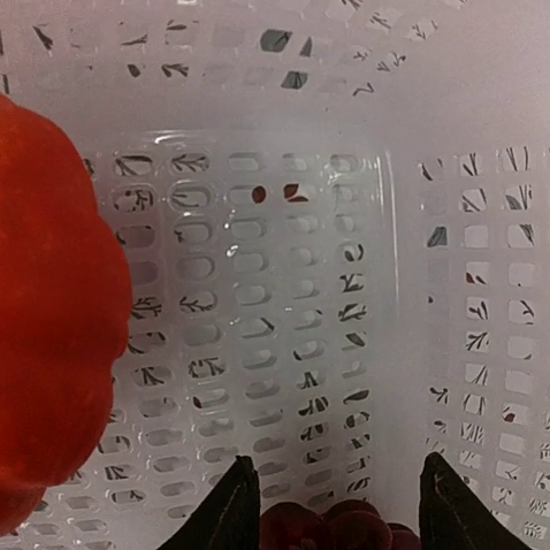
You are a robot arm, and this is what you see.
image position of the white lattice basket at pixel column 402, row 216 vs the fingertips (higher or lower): higher
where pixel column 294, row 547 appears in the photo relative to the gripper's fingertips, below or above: below
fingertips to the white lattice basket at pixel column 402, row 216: 0.081 metres
